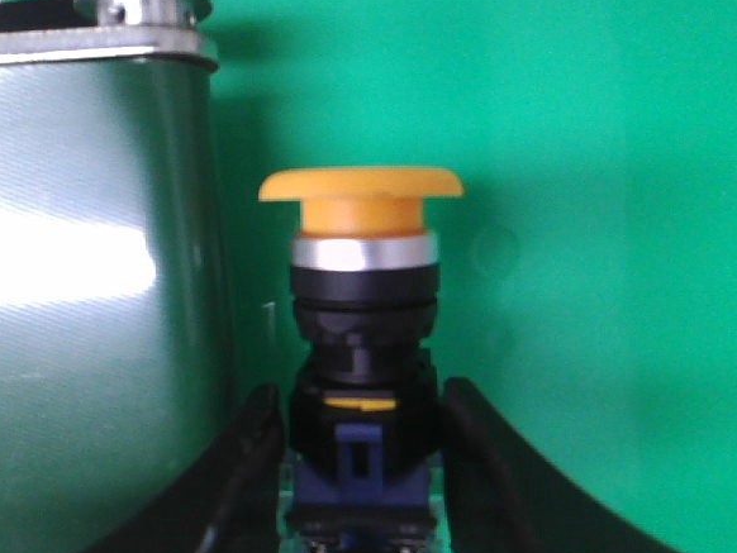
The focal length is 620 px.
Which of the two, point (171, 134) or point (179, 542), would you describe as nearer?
point (179, 542)

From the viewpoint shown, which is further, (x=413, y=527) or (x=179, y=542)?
(x=413, y=527)

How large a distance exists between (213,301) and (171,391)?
0.02 metres

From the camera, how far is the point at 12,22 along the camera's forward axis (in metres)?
0.12

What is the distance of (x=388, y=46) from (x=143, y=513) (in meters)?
0.16

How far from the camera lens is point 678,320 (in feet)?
0.69

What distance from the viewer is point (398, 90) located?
197 millimetres

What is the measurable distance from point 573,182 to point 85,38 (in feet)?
0.49

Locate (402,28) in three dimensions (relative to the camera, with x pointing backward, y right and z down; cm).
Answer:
(-19.6, 1.1, -7.8)

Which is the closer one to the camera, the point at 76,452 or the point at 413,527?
the point at 413,527

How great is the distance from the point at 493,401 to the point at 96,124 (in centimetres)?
14.4

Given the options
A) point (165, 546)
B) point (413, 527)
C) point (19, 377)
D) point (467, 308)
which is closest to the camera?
point (165, 546)

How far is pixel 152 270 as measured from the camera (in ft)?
0.41

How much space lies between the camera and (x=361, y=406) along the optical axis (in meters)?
0.10

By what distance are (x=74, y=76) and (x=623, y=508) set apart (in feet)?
0.67

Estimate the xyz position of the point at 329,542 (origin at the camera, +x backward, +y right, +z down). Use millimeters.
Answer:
(-98, -6, 41)

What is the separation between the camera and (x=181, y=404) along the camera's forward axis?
0.13 meters

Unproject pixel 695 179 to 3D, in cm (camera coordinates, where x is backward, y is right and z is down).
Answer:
(-20.9, 10.8, -3.2)

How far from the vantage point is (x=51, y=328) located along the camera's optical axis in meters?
0.12

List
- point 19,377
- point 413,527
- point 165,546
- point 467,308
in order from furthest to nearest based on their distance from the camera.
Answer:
point 467,308 → point 19,377 → point 413,527 → point 165,546

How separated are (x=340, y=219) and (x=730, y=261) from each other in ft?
0.55

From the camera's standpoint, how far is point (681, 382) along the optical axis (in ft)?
0.69

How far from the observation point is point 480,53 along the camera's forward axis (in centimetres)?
20.0
